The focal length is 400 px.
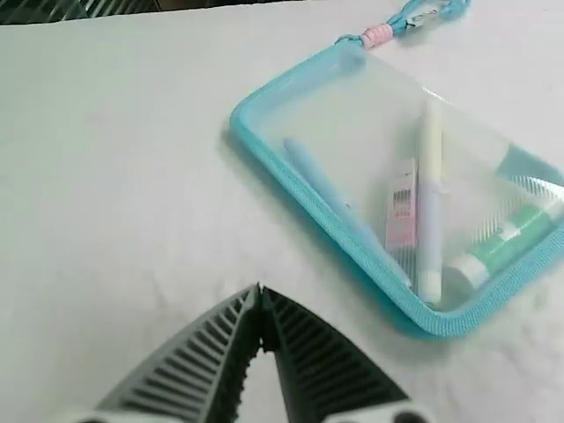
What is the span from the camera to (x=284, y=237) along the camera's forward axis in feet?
0.804

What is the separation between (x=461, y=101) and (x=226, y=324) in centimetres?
25.9

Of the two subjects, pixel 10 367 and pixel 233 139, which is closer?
pixel 10 367

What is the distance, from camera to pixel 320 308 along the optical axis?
0.709 feet

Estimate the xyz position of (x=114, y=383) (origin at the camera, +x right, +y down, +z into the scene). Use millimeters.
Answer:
(-87, 89, 207)

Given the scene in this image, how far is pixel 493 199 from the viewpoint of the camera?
241 mm

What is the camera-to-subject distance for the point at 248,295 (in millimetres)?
127

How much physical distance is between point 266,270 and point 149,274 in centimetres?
7.2

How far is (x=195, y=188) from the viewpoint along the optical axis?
278 millimetres

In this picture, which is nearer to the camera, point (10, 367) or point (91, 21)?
point (10, 367)

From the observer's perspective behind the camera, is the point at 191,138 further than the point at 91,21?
No

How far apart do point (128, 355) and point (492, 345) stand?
7.35 inches

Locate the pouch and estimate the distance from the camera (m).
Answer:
(370, 150), 0.277 m

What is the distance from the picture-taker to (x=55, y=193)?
0.957 feet

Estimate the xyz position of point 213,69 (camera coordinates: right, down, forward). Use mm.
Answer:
(-61, -128, 355)

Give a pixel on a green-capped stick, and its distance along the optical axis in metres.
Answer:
[502, 242], 0.225 metres

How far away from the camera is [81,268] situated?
25.1 centimetres

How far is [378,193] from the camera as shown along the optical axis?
25.5 cm

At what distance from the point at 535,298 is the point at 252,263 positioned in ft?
0.498
